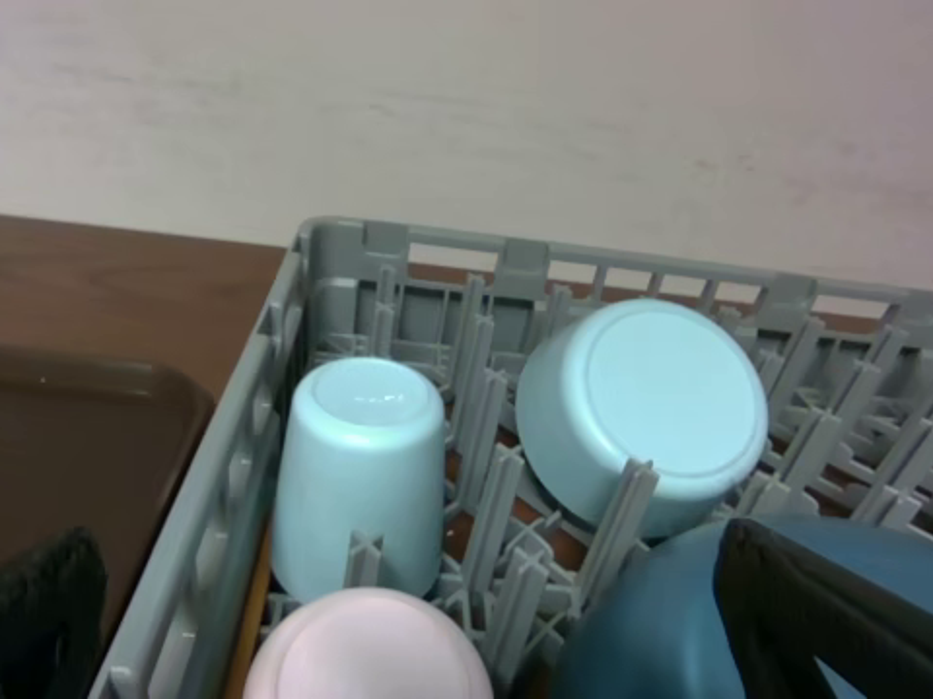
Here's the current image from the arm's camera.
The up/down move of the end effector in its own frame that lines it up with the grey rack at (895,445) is 14cm down.
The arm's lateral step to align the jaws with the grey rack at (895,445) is 31cm right.
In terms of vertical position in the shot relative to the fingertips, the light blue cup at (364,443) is further up.
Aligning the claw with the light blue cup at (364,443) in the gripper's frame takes 1cm left and 5cm down.
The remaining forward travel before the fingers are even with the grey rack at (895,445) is 26cm.
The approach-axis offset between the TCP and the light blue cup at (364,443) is 11cm.
